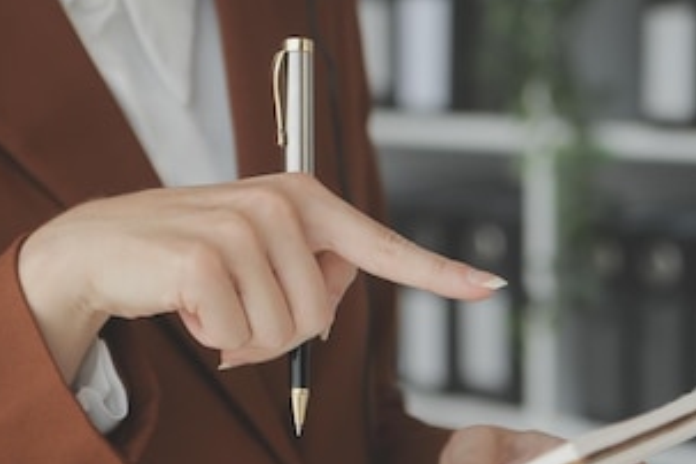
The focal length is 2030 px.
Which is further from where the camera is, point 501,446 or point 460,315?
point 460,315

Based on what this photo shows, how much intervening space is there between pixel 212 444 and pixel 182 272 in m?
0.33

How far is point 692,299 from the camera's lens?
2806 mm

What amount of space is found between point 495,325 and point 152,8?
1.87 metres

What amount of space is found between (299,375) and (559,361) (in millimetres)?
2064

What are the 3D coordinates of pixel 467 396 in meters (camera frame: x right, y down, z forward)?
(0.18, 0.25, 3.14)

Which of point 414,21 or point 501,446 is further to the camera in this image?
point 414,21

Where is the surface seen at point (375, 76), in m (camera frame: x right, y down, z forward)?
(0.04, -0.24, 3.19)

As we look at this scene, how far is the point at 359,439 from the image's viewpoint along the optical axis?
1299mm

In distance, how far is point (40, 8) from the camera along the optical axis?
46.0 inches

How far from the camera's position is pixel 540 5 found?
288cm

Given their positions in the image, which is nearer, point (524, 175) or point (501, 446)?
point (501, 446)

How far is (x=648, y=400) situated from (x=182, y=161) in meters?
1.76

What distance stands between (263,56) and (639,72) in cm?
176

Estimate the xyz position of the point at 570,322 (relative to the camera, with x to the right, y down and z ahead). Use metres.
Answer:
(0.33, 0.13, 2.97)

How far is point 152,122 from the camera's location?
123 cm

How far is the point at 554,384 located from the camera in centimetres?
298

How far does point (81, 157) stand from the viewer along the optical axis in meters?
1.13

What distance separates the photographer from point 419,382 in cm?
319

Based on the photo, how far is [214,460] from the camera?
116 cm

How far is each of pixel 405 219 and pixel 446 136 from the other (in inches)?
6.4
